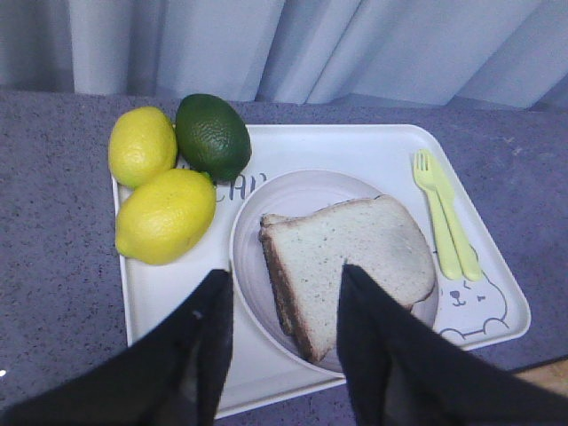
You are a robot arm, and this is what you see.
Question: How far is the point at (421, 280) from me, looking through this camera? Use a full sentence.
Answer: Seen from the camera, the point at (421, 280) lies at a depth of 0.369 m.

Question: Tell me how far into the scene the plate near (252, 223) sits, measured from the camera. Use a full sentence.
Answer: From the viewpoint of this photo, the plate near (252, 223) is 0.406 m away.

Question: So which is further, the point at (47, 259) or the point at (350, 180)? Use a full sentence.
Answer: Seen from the camera, of the point at (47, 259) and the point at (350, 180) the further one is the point at (350, 180).

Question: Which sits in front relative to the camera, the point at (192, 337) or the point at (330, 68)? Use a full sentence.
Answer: Between the point at (192, 337) and the point at (330, 68), the lens is nearest to the point at (192, 337).

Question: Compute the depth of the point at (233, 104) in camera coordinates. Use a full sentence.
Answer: The depth of the point at (233, 104) is 0.476 m.

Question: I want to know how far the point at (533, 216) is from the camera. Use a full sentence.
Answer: The estimated depth of the point at (533, 216) from the camera is 0.544 m.

